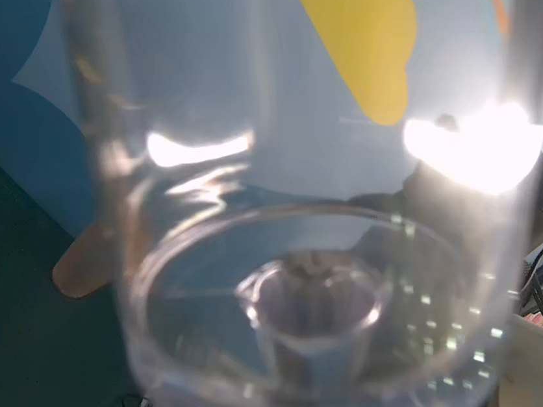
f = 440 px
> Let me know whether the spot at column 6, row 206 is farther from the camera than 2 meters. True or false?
False.
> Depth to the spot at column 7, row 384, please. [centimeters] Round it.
52 centimeters.
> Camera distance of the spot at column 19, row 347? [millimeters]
554 millimeters.
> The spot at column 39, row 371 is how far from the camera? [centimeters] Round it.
56 centimeters.
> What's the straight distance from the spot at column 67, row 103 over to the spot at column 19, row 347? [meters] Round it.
0.31 meters.
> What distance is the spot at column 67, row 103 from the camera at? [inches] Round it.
26 inches.
